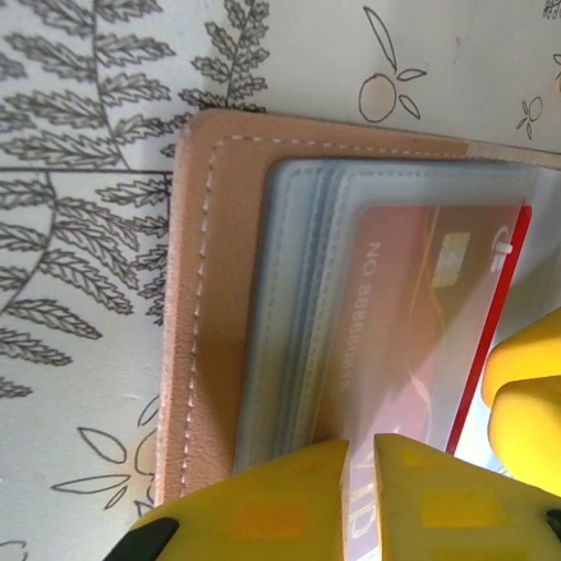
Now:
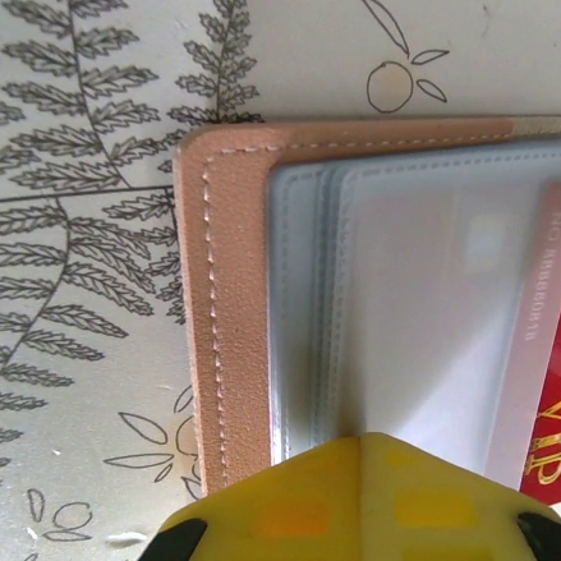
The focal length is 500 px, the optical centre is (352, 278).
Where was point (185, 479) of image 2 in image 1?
[138, 504]
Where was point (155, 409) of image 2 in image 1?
[118, 422]
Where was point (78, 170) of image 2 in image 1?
[76, 144]
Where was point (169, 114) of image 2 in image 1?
[180, 95]
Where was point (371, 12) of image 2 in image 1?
[371, 24]
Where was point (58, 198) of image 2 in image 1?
[48, 173]
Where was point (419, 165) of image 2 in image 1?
[411, 173]
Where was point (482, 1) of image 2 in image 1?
[455, 32]
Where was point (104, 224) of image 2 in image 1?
[95, 207]
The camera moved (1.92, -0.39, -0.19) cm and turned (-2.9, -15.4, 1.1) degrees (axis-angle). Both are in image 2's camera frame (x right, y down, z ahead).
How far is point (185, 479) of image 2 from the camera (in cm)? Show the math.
Match in image 1: (138, 504)
Lens distortion: small
With the camera's turn undone = (138, 504) rotated by (2.9, 15.4, -1.1) degrees = (290, 462)
Shift in x = 290 − 185 = 105 px
Pixels from centre = 290 − 352 = -62 px
Depth = (focal length × move right − pixels from centre × move ahead) / shift = (500 × 1.92 − (-62) × (-0.19)) / 105 = (960 − 11.78) / 105 = 948.22 / 105 = 9.0 cm
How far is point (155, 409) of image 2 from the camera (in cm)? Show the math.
Match in image 1: (118, 422)
Lens distortion: small
With the camera's turn undone = (118, 422) rotated by (2.9, 15.4, -1.1) degrees = (271, 387)
Shift in x = 271 − 155 = 116 px
Pixels from centre = 271 − 352 = -81 px
Depth = (focal length × move right − pixels from centre × move ahead) / shift = (500 × 1.92 − (-81) × (-0.19)) / 116 = (960 − 15.39) / 116 = 944.61 / 116 = 8.1 cm
